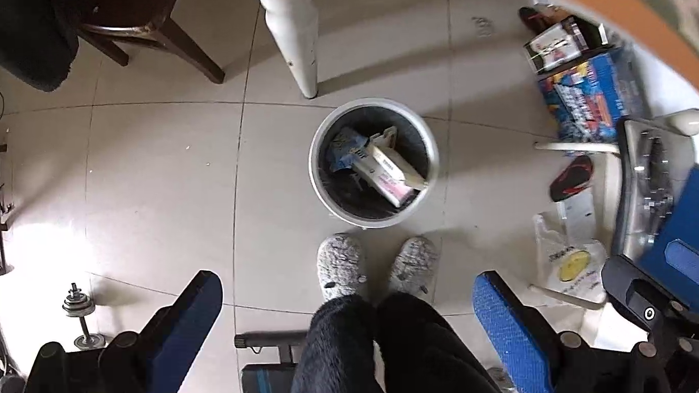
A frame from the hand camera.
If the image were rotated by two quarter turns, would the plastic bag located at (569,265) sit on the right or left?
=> left
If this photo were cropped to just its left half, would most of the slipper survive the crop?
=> no
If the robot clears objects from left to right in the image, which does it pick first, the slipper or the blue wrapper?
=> the blue wrapper
